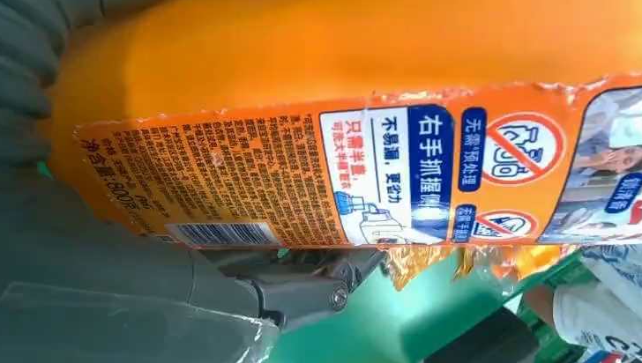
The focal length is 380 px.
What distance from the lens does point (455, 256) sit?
20.61 inches

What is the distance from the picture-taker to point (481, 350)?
0.714 m

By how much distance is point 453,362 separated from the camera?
715 millimetres

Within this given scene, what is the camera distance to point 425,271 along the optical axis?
50.5cm

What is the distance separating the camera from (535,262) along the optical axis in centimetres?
50.2

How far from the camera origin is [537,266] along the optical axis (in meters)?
0.505

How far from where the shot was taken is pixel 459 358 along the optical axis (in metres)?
0.717
